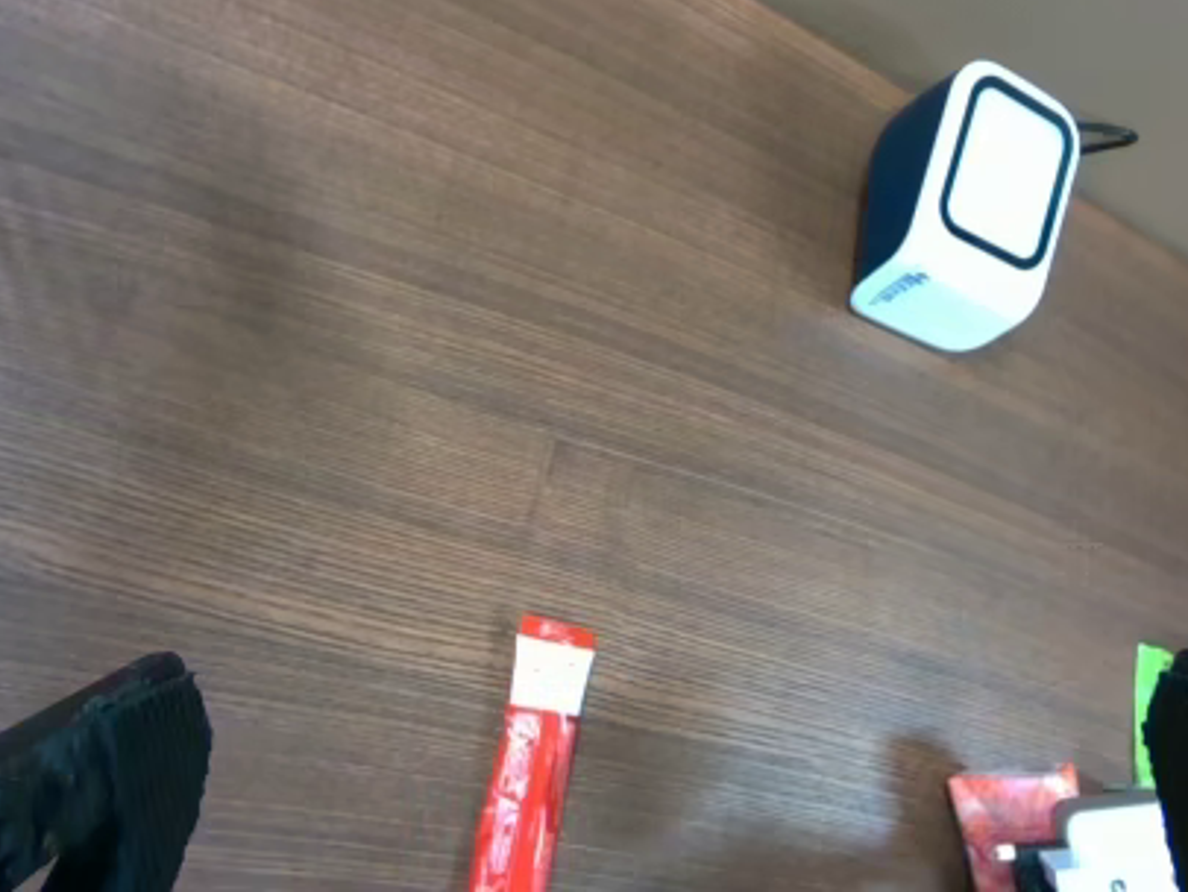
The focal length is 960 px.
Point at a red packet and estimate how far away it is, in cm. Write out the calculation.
Location: (520, 820)
Opposite edges: (499, 752), (568, 766)
Size in pixels = √((568 - 499)² + (766 - 752)²) = 70 px
Actual size ≈ 2.7 cm
Depth = focal length · actual size / size in pixels = 960 · 2.7 / 70 = 37.0 cm
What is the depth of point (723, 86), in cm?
50.0
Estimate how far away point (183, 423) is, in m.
0.327
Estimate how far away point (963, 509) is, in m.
0.497
